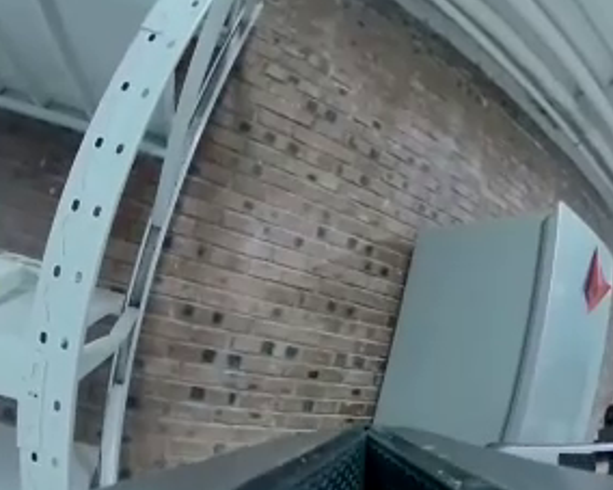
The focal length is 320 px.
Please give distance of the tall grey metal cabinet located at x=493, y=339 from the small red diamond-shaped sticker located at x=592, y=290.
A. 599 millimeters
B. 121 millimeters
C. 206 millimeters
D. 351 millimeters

D. 351 millimeters

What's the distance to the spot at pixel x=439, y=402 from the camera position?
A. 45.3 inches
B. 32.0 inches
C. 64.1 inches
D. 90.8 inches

B. 32.0 inches

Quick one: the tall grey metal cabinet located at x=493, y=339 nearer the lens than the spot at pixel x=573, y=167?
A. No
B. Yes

B. Yes

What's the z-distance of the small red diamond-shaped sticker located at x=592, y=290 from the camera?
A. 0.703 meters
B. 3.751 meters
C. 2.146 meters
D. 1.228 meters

A. 0.703 meters

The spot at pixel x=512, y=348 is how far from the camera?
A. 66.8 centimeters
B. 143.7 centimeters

A. 66.8 centimeters

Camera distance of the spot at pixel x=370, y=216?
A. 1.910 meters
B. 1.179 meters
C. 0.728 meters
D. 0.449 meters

B. 1.179 meters

